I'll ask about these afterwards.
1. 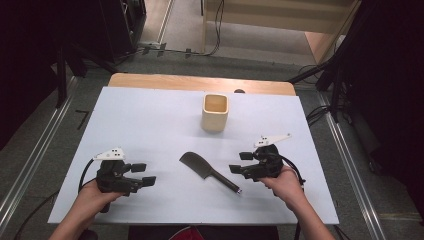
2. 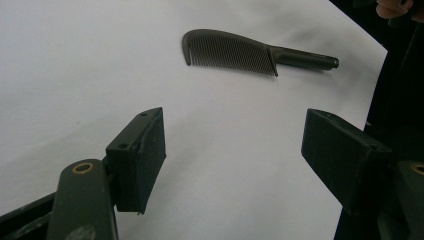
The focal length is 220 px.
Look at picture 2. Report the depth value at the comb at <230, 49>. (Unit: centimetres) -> 23.3 cm
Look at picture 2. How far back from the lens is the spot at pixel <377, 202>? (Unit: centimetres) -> 7.1 cm
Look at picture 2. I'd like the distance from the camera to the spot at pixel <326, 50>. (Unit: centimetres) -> 35.5 cm
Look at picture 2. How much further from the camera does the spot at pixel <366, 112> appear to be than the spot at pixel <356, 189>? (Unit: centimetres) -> 23.0 cm
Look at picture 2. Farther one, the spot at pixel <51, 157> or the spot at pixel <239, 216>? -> The spot at pixel <239, 216>
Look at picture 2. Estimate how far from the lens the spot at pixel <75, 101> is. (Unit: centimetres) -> 14.2 cm
